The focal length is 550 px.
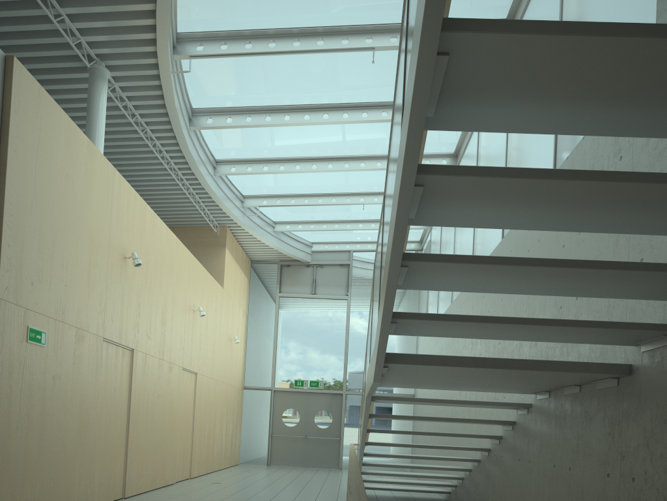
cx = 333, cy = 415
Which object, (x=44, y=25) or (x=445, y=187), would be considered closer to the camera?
(x=445, y=187)

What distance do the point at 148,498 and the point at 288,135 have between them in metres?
6.38

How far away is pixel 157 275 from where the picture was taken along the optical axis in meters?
8.28

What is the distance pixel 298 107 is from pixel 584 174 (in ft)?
25.5

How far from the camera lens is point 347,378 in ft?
50.1

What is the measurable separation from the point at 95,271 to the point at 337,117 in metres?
4.62

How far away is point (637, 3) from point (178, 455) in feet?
28.0

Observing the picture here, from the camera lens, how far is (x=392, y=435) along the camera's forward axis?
15.2 m

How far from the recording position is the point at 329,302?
15.3m

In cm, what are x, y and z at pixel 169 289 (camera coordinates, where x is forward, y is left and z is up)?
(886, 262, 202)

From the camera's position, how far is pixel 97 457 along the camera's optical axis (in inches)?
263

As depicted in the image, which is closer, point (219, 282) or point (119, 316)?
point (119, 316)

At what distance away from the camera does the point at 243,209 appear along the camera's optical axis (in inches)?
475

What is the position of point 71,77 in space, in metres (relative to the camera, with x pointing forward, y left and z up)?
(6.85, 3.24, 4.18)

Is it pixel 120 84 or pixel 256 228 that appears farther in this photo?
pixel 256 228

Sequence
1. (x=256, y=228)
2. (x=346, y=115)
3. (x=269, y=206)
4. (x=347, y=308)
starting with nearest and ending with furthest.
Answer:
(x=346, y=115) < (x=269, y=206) < (x=256, y=228) < (x=347, y=308)

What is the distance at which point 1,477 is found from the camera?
481 centimetres

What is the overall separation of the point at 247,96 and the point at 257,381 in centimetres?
812

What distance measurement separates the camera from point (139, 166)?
937cm

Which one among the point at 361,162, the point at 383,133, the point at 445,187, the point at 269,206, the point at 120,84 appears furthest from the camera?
the point at 269,206

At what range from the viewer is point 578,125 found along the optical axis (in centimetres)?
187

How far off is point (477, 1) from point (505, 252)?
2901 mm

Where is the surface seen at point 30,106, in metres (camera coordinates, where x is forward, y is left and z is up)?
(4.95, 2.71, 2.77)
